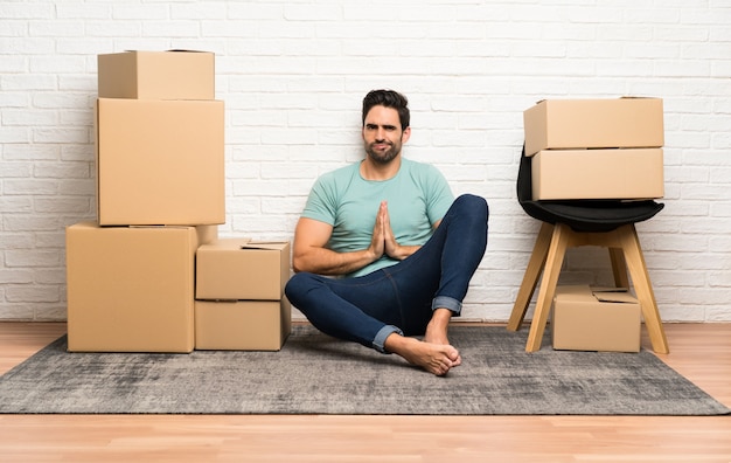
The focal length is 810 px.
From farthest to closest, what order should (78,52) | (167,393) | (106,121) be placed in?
1. (78,52)
2. (106,121)
3. (167,393)

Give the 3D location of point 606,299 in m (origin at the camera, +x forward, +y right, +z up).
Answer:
(2.79, 0.84, -0.24)

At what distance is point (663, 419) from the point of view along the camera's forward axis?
2020 mm

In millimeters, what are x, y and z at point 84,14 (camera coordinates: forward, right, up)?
(3268, -1139, 878)

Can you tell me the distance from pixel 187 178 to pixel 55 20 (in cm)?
107

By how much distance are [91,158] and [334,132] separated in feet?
3.32

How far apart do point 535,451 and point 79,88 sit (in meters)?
2.42

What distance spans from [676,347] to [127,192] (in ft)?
6.60

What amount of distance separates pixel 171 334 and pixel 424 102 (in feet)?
4.58

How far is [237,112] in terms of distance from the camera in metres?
3.32

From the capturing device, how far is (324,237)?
308cm

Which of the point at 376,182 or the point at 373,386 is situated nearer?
the point at 373,386

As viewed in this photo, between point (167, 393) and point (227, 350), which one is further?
point (227, 350)

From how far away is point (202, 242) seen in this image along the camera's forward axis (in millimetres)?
2918

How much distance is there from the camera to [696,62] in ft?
11.0

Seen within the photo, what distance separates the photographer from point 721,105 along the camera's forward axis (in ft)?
11.0

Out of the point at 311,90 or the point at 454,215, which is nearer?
the point at 454,215

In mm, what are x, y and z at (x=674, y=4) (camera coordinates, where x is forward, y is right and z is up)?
(3330, 1277, 939)

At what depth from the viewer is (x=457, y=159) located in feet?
11.0

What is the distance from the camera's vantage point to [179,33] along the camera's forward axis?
3.28 meters

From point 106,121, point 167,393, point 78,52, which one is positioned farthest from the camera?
point 78,52

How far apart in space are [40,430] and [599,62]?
254 cm

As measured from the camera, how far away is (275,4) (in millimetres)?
3281
